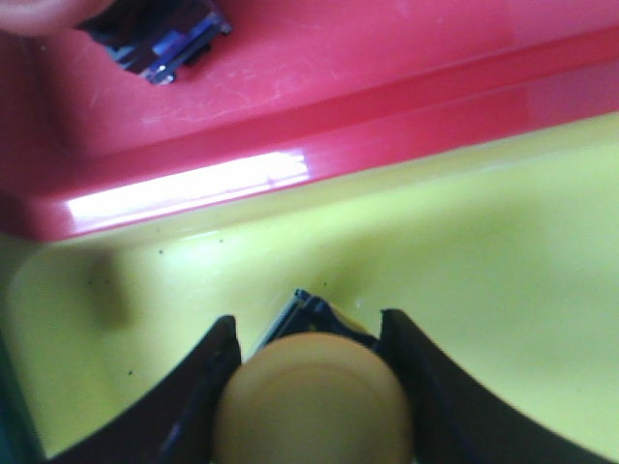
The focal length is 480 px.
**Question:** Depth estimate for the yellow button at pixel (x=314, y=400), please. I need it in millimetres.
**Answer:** 86 mm

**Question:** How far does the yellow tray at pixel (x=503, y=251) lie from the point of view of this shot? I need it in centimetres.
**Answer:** 17 cm

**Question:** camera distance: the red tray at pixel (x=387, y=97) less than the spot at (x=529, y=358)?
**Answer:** yes

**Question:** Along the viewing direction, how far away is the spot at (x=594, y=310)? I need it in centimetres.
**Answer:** 17 cm

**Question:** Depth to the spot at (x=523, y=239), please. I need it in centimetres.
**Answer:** 17 cm

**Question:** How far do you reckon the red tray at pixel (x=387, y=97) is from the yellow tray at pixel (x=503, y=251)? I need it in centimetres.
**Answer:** 7 cm

